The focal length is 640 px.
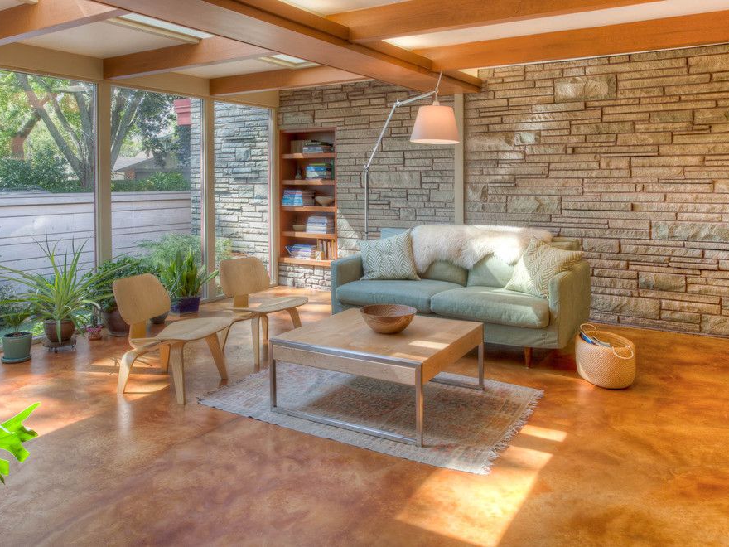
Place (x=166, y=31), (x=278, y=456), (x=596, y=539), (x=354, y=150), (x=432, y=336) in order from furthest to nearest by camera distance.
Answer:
(x=354, y=150) > (x=166, y=31) > (x=432, y=336) > (x=278, y=456) > (x=596, y=539)

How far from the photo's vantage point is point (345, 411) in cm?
348

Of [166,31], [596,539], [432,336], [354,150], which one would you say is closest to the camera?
[596,539]

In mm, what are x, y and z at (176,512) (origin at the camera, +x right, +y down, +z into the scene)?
(-714, 905, 2421)

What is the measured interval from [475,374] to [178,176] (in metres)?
3.55

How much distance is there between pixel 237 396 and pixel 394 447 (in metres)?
1.12

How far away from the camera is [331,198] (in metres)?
7.10

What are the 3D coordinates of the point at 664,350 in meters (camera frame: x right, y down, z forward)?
(2.18, 0.56, 4.71)

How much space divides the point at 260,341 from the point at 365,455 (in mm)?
2237

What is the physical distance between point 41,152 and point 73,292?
3.61 ft

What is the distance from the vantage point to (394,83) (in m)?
5.22

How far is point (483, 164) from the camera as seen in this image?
5959mm

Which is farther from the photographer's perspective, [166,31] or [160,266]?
[160,266]

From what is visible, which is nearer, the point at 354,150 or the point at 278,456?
the point at 278,456

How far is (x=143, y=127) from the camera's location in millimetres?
5700

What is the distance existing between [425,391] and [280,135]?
428cm

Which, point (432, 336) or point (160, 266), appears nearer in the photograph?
point (432, 336)

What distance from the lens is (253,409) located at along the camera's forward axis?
3503 millimetres

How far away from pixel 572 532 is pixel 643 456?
0.83m

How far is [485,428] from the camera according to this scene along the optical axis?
326 cm

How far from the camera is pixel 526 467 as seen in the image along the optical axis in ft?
9.23

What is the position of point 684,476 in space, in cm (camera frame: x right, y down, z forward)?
(135, 86, 273)

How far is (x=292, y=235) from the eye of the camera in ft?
24.1
